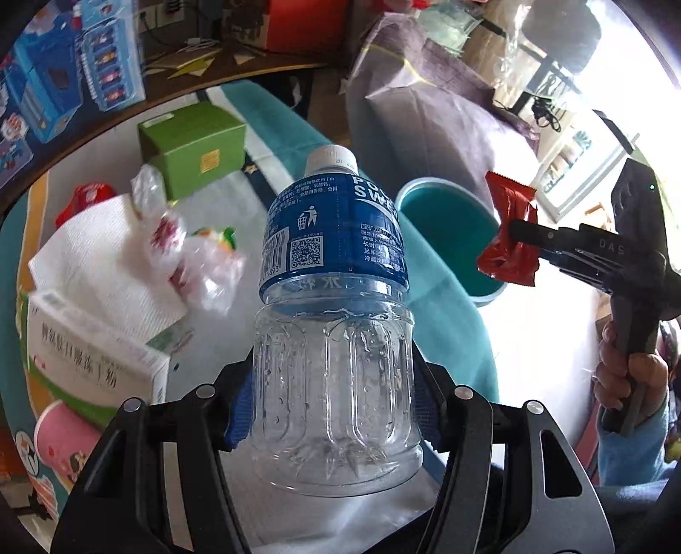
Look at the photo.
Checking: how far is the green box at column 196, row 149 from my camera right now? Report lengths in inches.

8.1 inches

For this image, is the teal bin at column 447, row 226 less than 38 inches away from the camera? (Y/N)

Y

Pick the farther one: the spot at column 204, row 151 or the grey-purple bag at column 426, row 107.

The grey-purple bag at column 426, row 107

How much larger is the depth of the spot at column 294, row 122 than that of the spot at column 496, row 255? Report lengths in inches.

5.8 inches

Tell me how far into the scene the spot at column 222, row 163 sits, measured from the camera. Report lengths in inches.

9.7 inches

